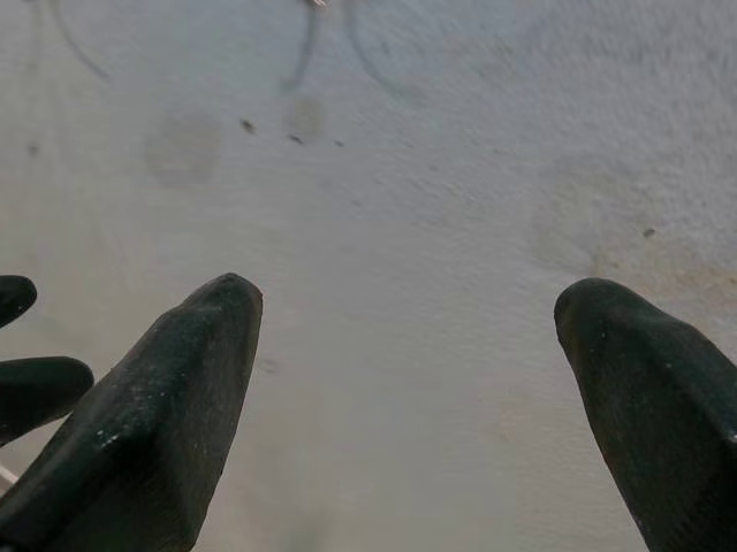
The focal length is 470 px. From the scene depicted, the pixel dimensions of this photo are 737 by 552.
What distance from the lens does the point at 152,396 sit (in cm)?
6.0

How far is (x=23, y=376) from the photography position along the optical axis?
0.511ft

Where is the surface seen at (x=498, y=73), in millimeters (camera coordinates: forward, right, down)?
(178, 50, -75)

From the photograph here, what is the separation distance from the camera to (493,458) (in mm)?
261

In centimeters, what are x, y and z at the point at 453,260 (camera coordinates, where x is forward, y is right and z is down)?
(22.3, 4.1, -0.4)

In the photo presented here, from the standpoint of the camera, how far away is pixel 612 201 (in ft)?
0.583

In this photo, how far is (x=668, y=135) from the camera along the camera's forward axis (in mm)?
159

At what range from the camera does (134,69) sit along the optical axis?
0.267m

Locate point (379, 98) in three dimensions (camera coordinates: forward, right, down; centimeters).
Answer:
(20.6, 0.6, -7.6)

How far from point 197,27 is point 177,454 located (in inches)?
9.27

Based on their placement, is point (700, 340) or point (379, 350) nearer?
point (700, 340)

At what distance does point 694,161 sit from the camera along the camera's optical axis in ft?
0.520

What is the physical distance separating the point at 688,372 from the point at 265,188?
0.230 m

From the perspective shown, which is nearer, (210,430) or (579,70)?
(210,430)

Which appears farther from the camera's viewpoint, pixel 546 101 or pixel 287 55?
pixel 287 55

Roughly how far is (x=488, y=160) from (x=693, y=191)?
0.074 m

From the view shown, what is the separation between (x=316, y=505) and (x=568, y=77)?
361 millimetres

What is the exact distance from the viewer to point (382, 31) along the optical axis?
193mm

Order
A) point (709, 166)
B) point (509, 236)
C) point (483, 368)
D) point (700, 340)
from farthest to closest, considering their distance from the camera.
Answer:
point (483, 368), point (509, 236), point (709, 166), point (700, 340)

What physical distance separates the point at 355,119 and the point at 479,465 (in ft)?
0.670

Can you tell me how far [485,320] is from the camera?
227mm

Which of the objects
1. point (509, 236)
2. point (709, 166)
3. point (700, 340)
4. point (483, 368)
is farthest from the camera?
point (483, 368)
